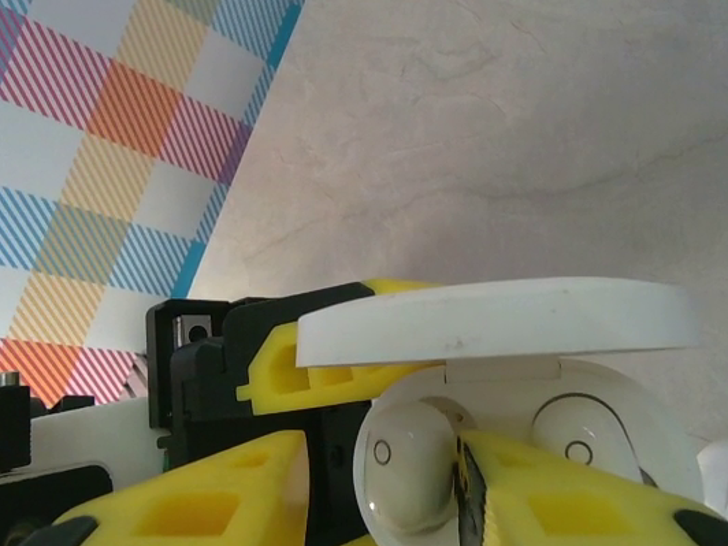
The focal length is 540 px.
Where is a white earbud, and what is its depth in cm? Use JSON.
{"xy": [412, 438], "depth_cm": 9.3}
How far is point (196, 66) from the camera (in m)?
0.664
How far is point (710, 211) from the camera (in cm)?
30.9
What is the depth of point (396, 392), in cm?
10.2
